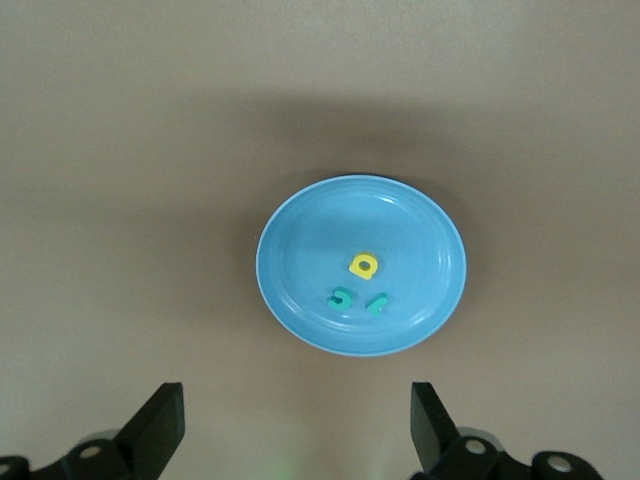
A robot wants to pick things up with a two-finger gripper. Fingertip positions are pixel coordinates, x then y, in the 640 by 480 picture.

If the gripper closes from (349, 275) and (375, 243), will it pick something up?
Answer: Yes

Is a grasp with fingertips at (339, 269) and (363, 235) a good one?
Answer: No

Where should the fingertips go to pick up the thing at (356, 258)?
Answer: [[338, 260], [389, 261]]

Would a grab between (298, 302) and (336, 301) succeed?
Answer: No

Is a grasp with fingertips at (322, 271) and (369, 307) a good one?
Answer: No

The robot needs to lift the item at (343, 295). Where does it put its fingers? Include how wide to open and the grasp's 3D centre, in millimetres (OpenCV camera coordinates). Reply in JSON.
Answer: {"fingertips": [[320, 295], [359, 297]], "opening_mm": 41, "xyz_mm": [18, 54, 405]}

